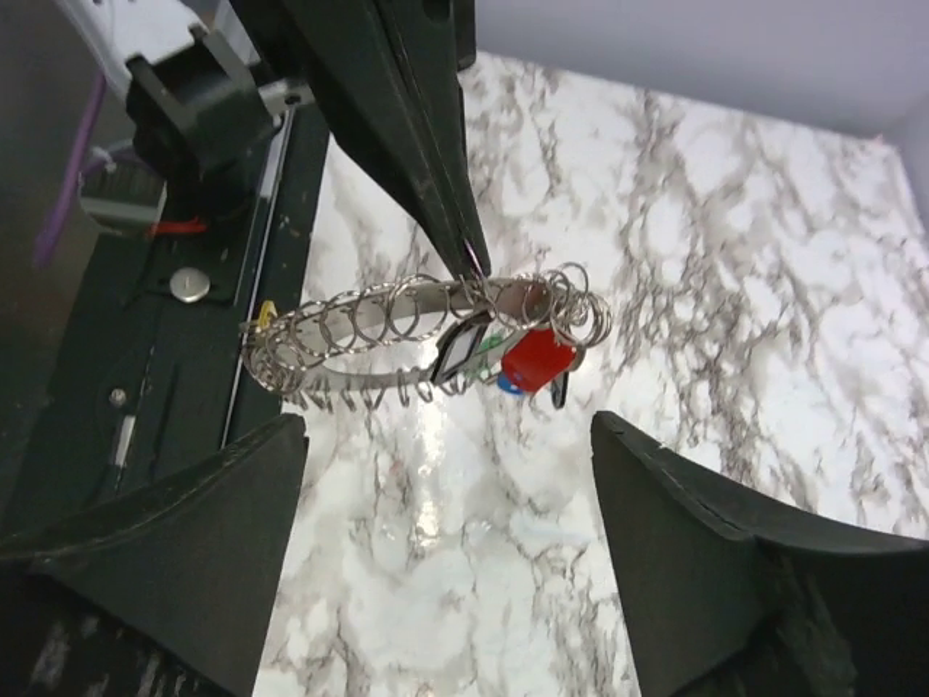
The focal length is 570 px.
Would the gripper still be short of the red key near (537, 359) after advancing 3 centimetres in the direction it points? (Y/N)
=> Y
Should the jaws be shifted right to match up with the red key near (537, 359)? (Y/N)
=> Y
